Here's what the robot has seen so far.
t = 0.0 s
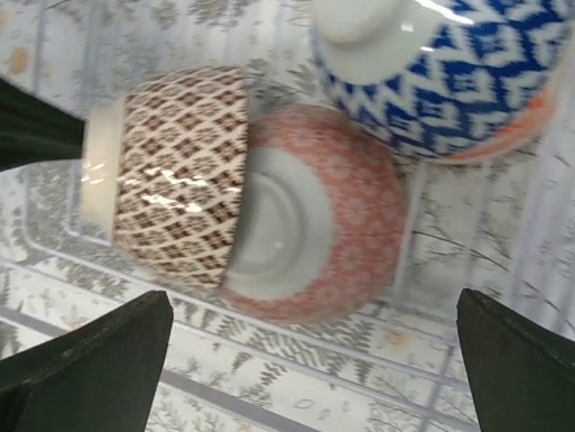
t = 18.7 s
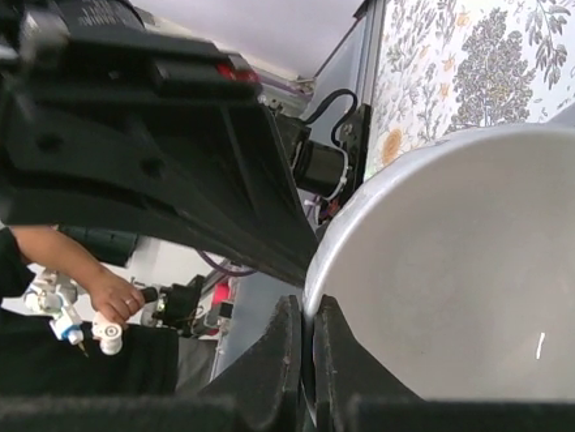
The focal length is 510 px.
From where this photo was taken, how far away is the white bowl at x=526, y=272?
The white bowl at x=526, y=272 is at a depth of 173 millimeters.

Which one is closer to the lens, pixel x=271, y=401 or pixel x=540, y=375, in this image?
Of the two, pixel x=271, y=401 and pixel x=540, y=375, the one nearest the camera is pixel x=271, y=401.

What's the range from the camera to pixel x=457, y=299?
Measured from the camera, pixel x=457, y=299 is 179 millimeters away.

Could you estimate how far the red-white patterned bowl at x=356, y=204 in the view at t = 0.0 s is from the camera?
The red-white patterned bowl at x=356, y=204 in the view at t = 0.0 s is at a depth of 225 millimeters.

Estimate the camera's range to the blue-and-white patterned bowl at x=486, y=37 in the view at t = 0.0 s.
The range from the camera to the blue-and-white patterned bowl at x=486, y=37 in the view at t = 0.0 s is 173 millimeters.

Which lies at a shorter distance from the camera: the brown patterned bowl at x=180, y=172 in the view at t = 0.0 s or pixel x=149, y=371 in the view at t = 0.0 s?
Of the brown patterned bowl at x=180, y=172 in the view at t = 0.0 s and pixel x=149, y=371 in the view at t = 0.0 s, the shallower in depth is pixel x=149, y=371 in the view at t = 0.0 s.

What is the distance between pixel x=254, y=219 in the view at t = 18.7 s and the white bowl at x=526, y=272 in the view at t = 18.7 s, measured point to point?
In the real scene, pixel x=254, y=219 in the view at t = 18.7 s and the white bowl at x=526, y=272 in the view at t = 18.7 s are separated by 101 millimeters, point to point.

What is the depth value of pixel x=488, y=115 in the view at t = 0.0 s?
The range from the camera to pixel x=488, y=115 in the view at t = 0.0 s is 189 millimeters.

